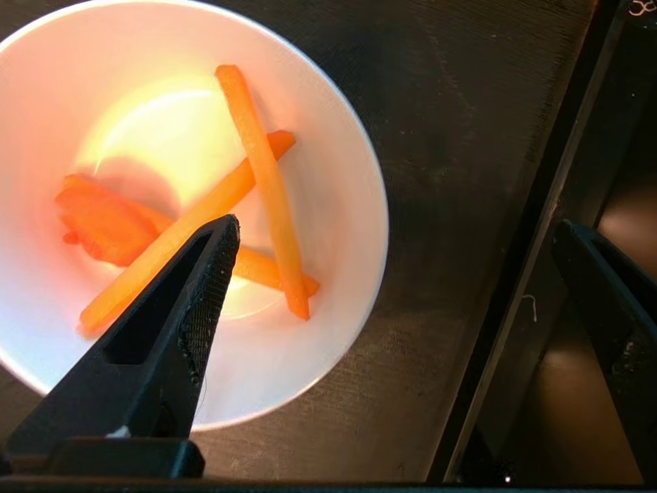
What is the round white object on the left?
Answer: A white bowl
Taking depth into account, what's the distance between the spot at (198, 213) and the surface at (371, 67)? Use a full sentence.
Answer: The vector from the spot at (198, 213) to the surface at (371, 67) has a length of 0.078 m.
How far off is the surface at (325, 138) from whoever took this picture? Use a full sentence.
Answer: From where the picture was taken, the surface at (325, 138) is about 0.139 m away.
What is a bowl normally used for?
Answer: It is normally used for holding or serving food.
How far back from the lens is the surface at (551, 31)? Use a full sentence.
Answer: The z-distance from the camera to the surface at (551, 31) is 0.151 m.
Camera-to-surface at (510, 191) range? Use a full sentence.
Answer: The z-distance from the camera to the surface at (510, 191) is 0.163 m.
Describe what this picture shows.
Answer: A robot gripper's black fingers are seen from above, with one reaching over a white bowl of orange carrot-like sticks on a dark surface.
